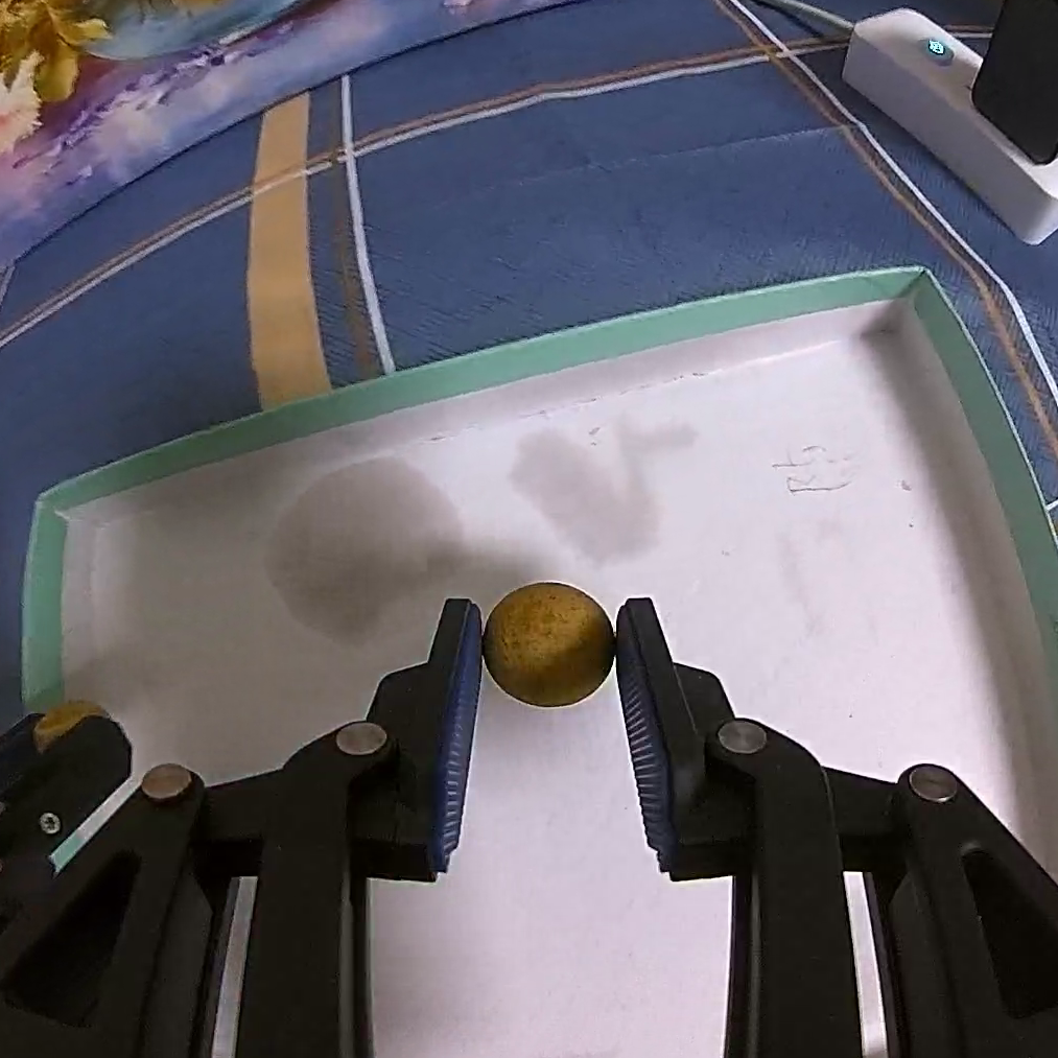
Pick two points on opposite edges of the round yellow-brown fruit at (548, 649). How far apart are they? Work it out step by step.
Actual size ≈ 2.5 cm
Edge pixels: (548, 581), (548, 707)
Size in pixels = 707 − 581 = 126 px
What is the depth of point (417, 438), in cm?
18.2
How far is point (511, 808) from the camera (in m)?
0.143
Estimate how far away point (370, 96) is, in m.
0.256
